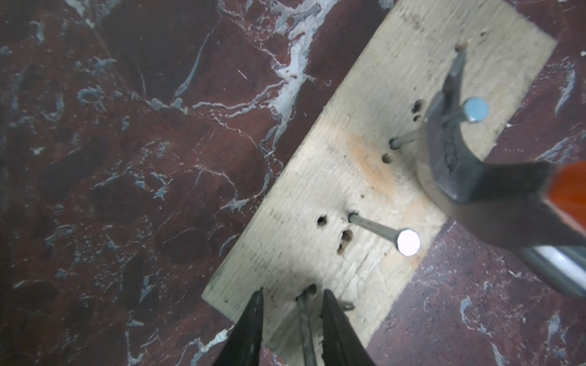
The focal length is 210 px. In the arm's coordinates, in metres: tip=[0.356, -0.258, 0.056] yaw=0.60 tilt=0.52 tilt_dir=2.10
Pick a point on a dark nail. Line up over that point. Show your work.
Dark nail: pixel (305, 319)
Going straight down, the gripper lands at: (292, 294)
Offset right in the image ≈ 0.006 m
Offset up in the image ≈ -0.004 m
Image right, in the arm's axes = (cos(yaw), sin(yaw)) = (cos(0.60), sin(0.60)) = (0.825, 0.565)
Image up, in the arm's axes = (-sin(yaw), cos(yaw)) = (-0.565, 0.825)
Move = offset right · image right + offset up · image up = 0.006 · (0.825, 0.565) + (-0.004) · (-0.565, 0.825) = (0.007, 0.000) m
New position = tip + move = (0.356, -0.258) + (0.007, 0.000) = (0.363, -0.258) m
Length of the move = √(0.007² + 0.000²) = 0.007 m
Lined up before the move (within 0.02 m)? 0.007 < 0.02, so yes
